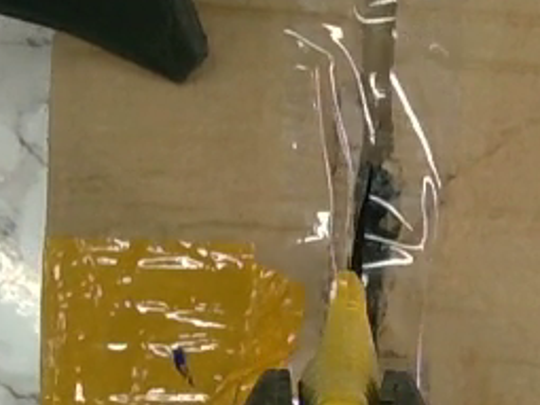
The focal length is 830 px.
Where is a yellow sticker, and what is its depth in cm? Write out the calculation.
Position in the image: (164, 331)
Edge pixels: (42, 336), (294, 340)
Size in pixels = √((294 - 42)² + (340 - 336)²) = 252 px
Real size ≈ 6.1 cm
Depth = focal length · real size / size in pixels = 830 · 6.1 / 252 = 20.1 cm
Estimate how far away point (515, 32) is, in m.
0.20
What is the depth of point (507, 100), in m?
0.21
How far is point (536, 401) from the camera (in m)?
0.21
